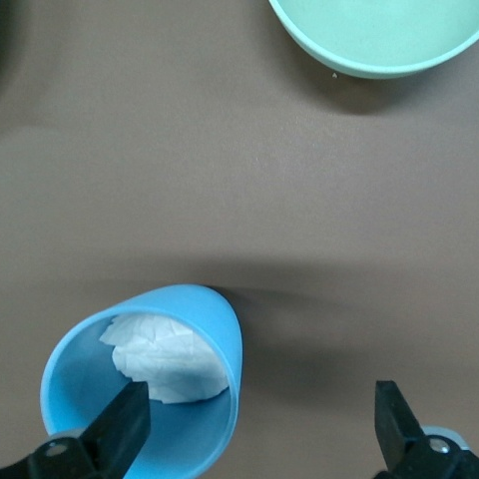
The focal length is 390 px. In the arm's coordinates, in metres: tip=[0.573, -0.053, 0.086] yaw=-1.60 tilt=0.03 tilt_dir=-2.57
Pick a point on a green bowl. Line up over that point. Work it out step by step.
Green bowl: pixel (367, 39)
Where the gripper would land: (269, 321)
Error right in the picture ≈ 0.063 m
Error up in the picture ≈ 0.174 m
Picture right, in the arm's axes = (cos(yaw), sin(yaw)) = (cos(-1.60), sin(-1.60)) = (-0.029, -1.000)
Picture up, in the arm's axes = (-sin(yaw), cos(yaw)) = (1.000, -0.029)
Move = error right * picture right + error up * picture up = 0.063 * (-0.029, -1.000) + 0.174 * (1.000, -0.029) = (0.172, -0.068) m
New position = tip + move = (0.573, -0.053) + (0.172, -0.068) = (0.745, -0.121) m
Distance to move = sqrt(0.172^2 + (-0.068)^2) = 0.185 m
Lined up before moving (within 0.02 m)? 0.185 >= 0.02, so no
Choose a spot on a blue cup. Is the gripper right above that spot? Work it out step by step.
Blue cup: pixel (190, 436)
Where the gripper would land: (269, 321)
Error right in the picture ≈ -0.037 m
Error up in the picture ≈ -0.034 m
Picture right, in the arm's axes = (cos(yaw), sin(yaw)) = (cos(-1.60), sin(-1.60)) = (-0.029, -1.000)
Picture up, in the arm's axes = (-sin(yaw), cos(yaw)) = (1.000, -0.029)
Move = error right * picture right + error up * picture up = -0.037 * (-0.029, -1.000) + (-0.034) * (1.000, -0.029) = (-0.033, 0.038) m
New position = tip + move = (0.573, -0.053) + (-0.033, 0.038) = (0.540, -0.015) m
Distance to move = sqrt((-0.033)^2 + 0.038^2) = 0.050 m
Lined up (within 0.02 m)? 0.050 >= 0.02, so no
